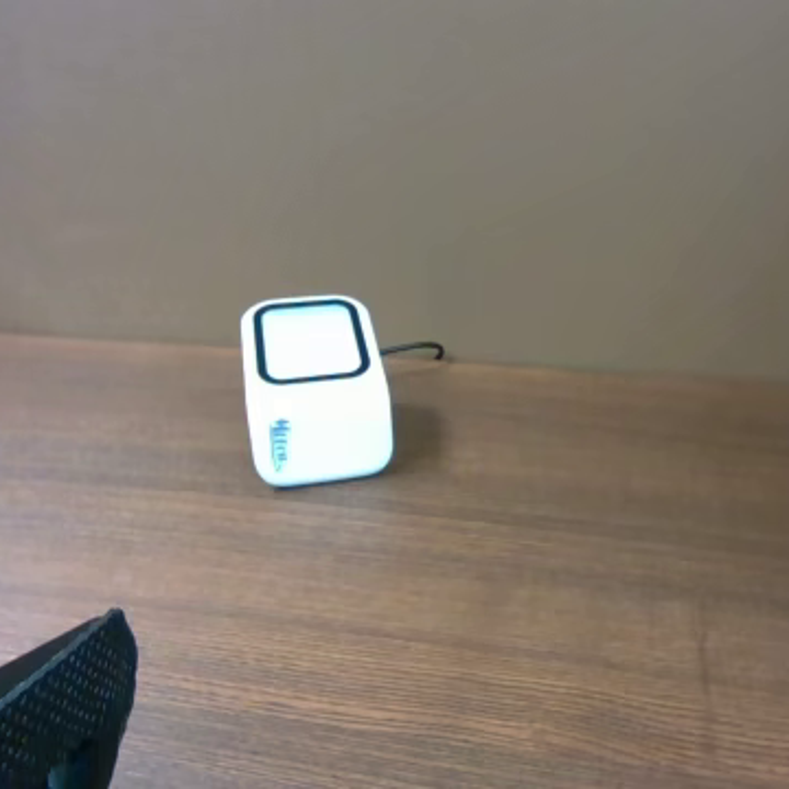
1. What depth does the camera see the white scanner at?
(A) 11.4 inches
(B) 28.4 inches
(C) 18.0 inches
C
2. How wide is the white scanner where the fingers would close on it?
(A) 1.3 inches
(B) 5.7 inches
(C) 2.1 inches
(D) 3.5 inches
D
